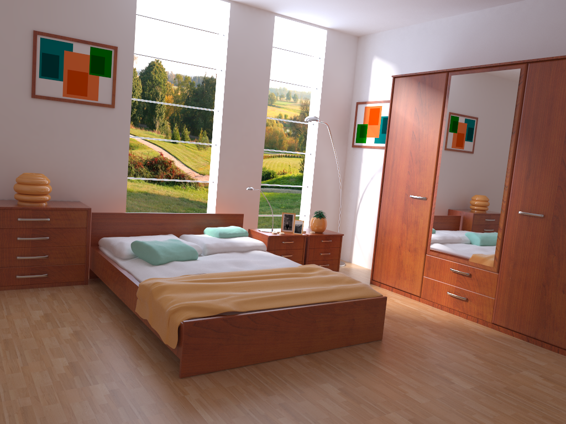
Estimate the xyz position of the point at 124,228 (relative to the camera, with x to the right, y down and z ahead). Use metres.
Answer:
(-1.35, 0.14, 4.18)

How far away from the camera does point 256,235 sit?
15.2ft

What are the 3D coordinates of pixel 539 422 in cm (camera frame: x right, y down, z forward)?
(123, 101, 235)

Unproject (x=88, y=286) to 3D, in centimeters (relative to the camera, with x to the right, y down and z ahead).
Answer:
(-153, 59, 387)

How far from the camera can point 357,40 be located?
5623mm

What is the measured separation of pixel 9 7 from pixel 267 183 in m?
4.20

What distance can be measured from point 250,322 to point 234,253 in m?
1.49

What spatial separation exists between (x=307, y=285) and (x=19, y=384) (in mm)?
1716

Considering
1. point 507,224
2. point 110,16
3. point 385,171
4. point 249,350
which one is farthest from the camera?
point 385,171

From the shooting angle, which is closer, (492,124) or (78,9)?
(492,124)

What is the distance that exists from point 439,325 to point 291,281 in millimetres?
1261

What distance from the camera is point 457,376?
2.79 meters

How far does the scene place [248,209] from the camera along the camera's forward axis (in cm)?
513

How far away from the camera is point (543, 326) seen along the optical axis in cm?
339

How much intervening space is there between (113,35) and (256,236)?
2.15m

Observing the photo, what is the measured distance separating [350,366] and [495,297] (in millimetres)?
1534

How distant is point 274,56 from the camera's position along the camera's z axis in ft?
23.3

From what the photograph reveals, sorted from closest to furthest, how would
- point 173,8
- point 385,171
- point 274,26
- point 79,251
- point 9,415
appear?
point 9,415 < point 79,251 < point 385,171 < point 173,8 < point 274,26

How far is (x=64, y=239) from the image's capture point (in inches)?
149

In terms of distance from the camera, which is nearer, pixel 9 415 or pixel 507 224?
pixel 9 415

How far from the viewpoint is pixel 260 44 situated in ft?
16.2

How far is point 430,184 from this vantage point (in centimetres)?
419

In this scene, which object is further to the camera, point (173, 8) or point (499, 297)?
point (173, 8)
